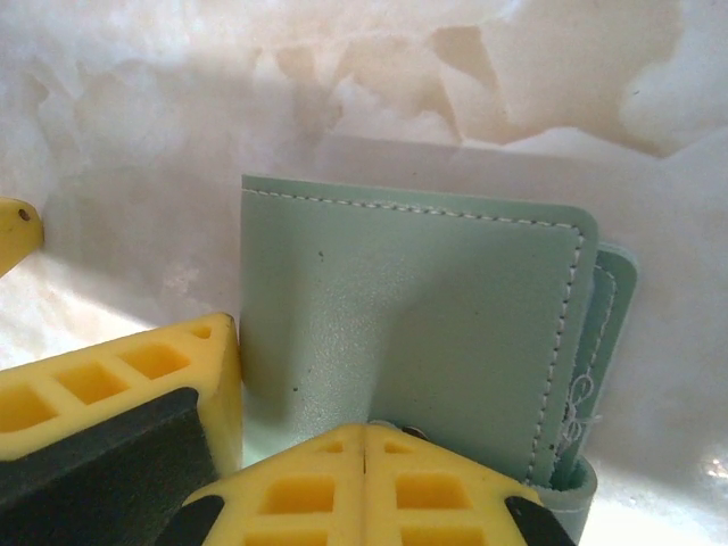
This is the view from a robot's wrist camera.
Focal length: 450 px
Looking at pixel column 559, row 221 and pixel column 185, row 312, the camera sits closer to pixel column 559, row 221.
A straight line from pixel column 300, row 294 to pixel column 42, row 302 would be 12.6 cm long.
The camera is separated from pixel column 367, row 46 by 9.1 cm.
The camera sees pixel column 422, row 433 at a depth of 8.9 cm.
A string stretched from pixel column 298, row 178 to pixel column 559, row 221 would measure 5.9 cm.
